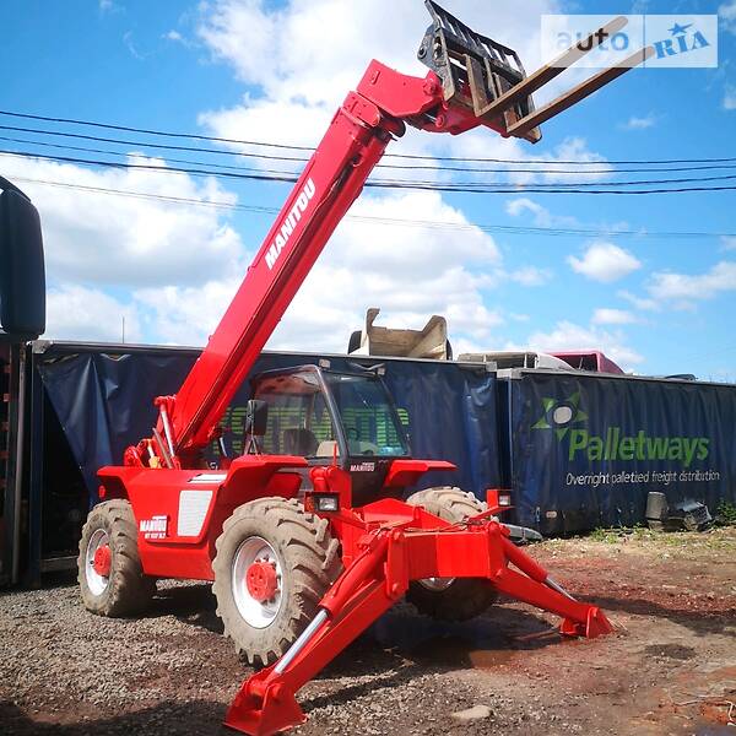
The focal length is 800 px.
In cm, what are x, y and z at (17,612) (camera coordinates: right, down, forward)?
(-323, 226, 734)

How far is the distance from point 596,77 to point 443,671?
4.01 metres

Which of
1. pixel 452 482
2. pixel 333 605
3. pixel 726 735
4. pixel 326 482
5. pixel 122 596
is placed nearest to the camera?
pixel 726 735

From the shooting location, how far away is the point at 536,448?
11.6m

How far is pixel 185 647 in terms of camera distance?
6109 millimetres

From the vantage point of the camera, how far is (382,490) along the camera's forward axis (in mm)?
6707

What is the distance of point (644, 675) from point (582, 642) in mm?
889

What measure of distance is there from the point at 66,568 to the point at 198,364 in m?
3.05

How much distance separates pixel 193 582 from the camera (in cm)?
895

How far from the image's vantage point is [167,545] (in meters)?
6.71

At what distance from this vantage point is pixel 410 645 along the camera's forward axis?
20.2 ft

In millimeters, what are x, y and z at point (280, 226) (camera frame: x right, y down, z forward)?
(-756, -1222, 6867)

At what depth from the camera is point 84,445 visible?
9047mm

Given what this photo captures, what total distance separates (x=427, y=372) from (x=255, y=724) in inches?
282

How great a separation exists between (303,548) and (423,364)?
235 inches

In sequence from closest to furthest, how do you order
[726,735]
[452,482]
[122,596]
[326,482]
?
[726,735] → [326,482] → [122,596] → [452,482]

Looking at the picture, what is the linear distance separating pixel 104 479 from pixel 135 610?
1494 millimetres

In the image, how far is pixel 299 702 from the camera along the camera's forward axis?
4.79 m

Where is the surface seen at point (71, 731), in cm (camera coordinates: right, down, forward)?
(-162, 199, 435)

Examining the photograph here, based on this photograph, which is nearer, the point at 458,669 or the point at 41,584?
the point at 458,669

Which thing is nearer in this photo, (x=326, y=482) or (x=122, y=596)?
(x=326, y=482)

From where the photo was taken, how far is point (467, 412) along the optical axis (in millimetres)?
11352
